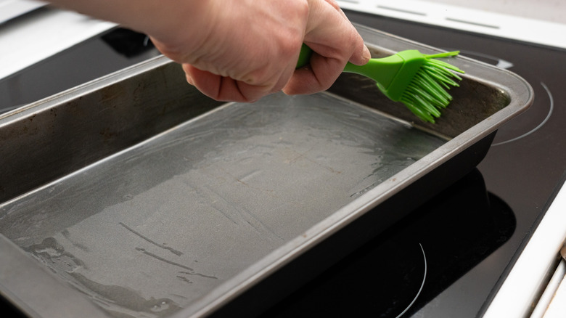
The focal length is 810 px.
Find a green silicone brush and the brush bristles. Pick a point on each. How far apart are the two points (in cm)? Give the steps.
Green silicone brush: at (408, 79), depth ≈ 54.5 cm
Brush bristles: at (431, 87), depth ≈ 54.0 cm
Offset across the image ≈ 1.5 cm
Depth offset = 54.5 − 54.0 = 0.5 cm
Straight-line distance = √(offset across the image² + depth offset²) = √(1.5² + 0.5²) = 1.6 cm
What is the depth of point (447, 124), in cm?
55.1
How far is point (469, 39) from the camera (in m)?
0.644
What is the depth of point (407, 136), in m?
0.562
